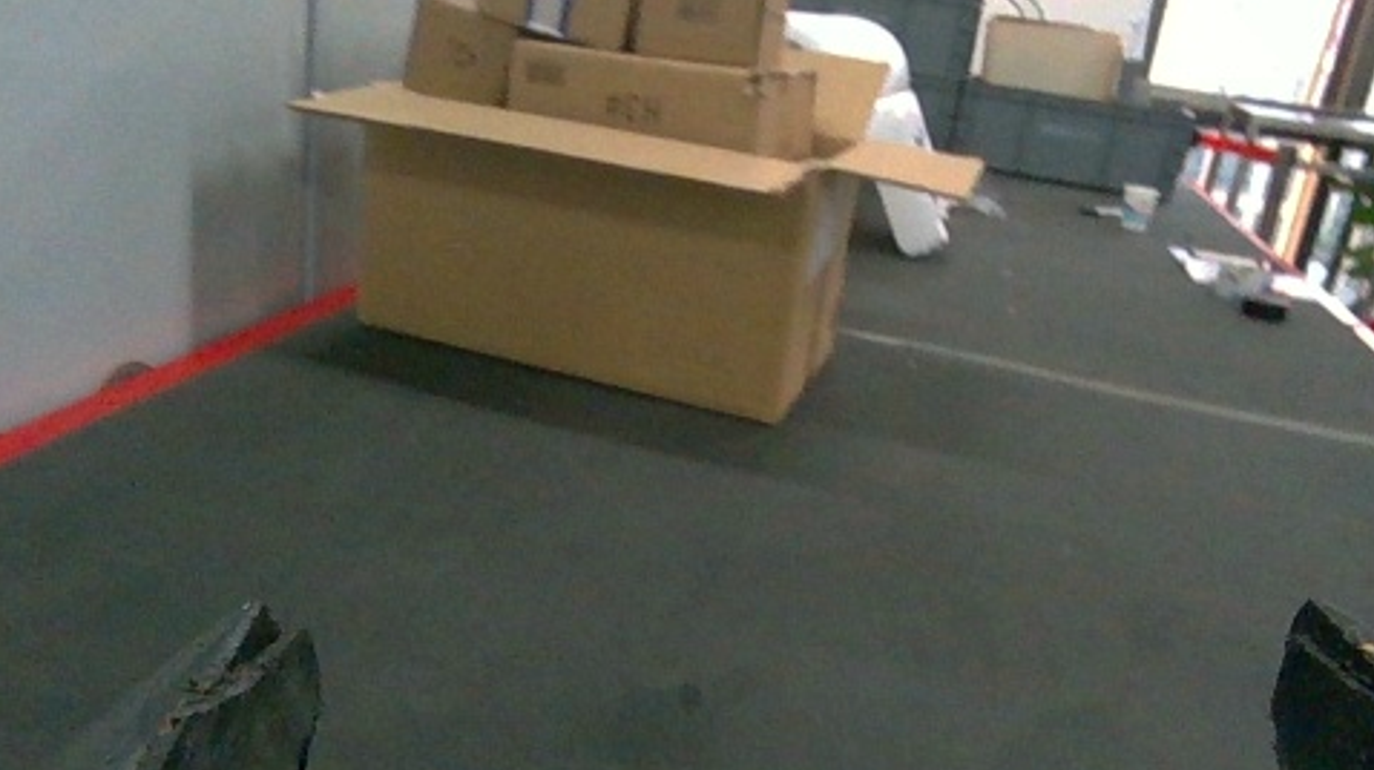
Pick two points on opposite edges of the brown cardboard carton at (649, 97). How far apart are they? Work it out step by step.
Real size ≈ 31.6 cm
Edges: (510, 81), (812, 117)
Size in the image = sqrt((812 - 510)^2 + (117 - 81)^2) = 304 px
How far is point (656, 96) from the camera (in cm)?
110.3
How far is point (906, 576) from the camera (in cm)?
86.8
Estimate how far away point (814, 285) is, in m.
1.16
